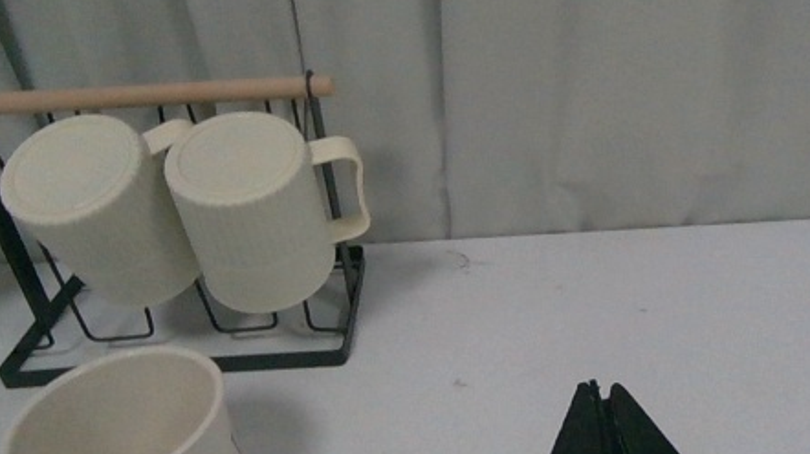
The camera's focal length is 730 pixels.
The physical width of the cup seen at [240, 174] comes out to 10.5 centimeters.
